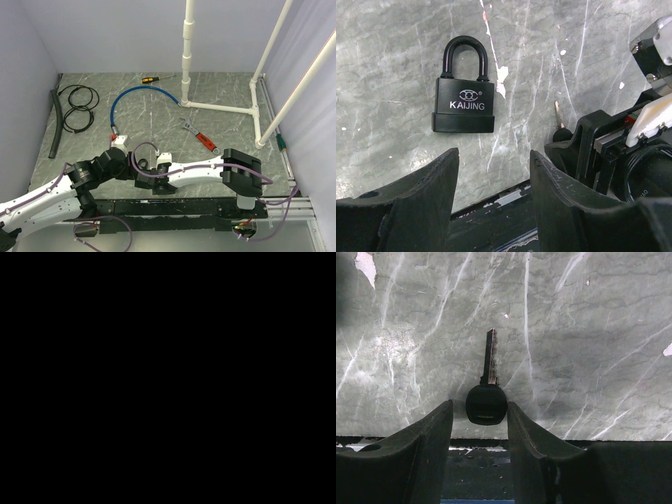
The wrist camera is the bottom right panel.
- Estimate how far from the lens the key at (x=486, y=405) is. Use centimeters.
- Roughly 14.6 centimetres
- The surface at (x=524, y=325) — depth in centimeters?
- Roughly 12.9 centimetres
- What's the camera's distance to the surface at (x=560, y=265) in centimeters?
- Roughly 11.6 centimetres
- If I'm looking through this camera, how far away is the surface at (x=541, y=439) in centimeters?
- Roughly 8.4 centimetres
- Estimate how far from the lens the surface at (x=367, y=360) is. Use centimeters.
- Roughly 13.1 centimetres
- What depth does the camera see the surface at (x=528, y=360) at in centimeters?
- Roughly 13.9 centimetres
- Depth estimate for the surface at (x=418, y=310), please. Use centimeters.
- Roughly 12.1 centimetres
- Give me the depth of the surface at (x=359, y=376). Use centimeters.
- Roughly 13.6 centimetres
